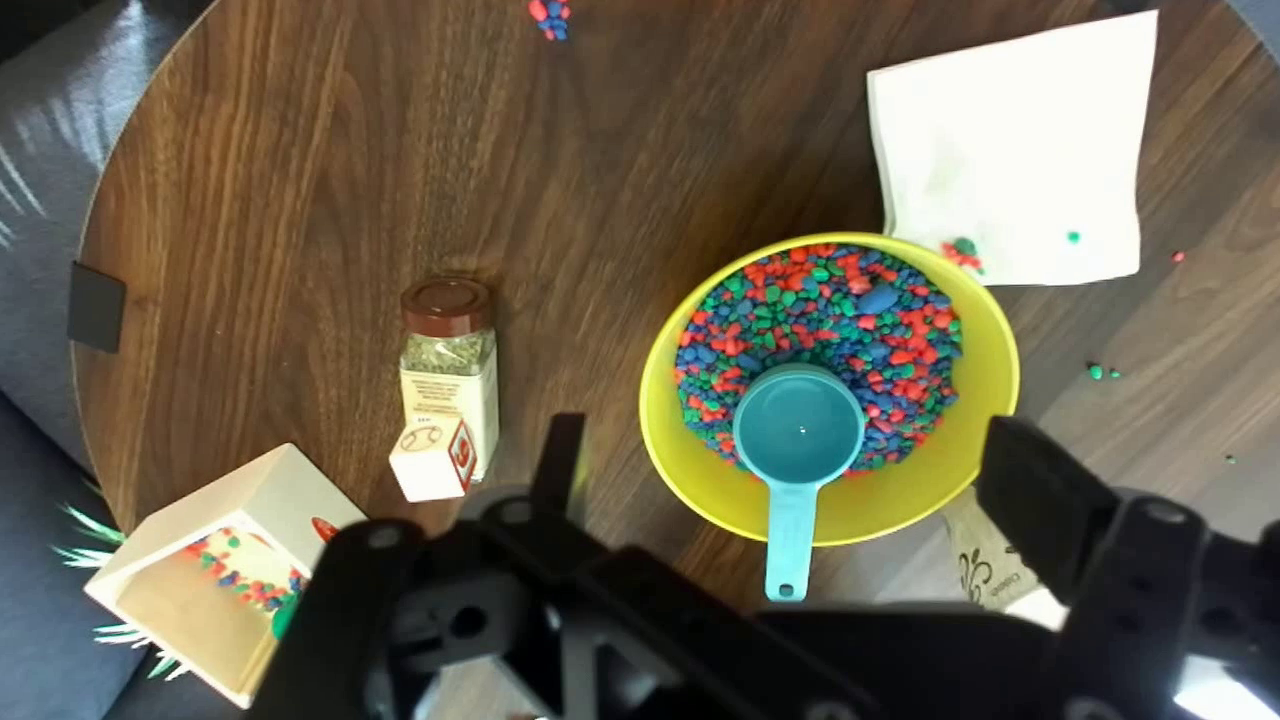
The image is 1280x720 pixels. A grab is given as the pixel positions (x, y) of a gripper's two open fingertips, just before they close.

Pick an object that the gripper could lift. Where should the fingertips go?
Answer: [[368, 401], [516, 435]]

